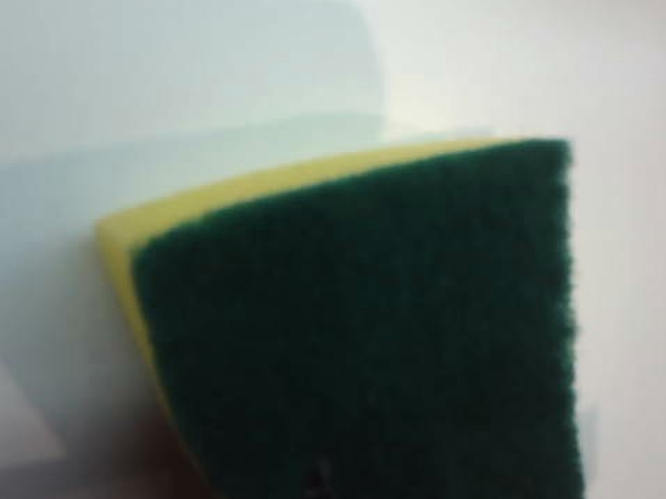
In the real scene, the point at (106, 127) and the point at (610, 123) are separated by 4 in, point to point.
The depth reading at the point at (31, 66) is 4 in.
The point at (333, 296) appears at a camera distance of 3 in.
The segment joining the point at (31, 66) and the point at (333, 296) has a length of 2 in.
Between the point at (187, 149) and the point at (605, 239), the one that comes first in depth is the point at (187, 149).
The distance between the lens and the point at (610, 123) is 6 in.
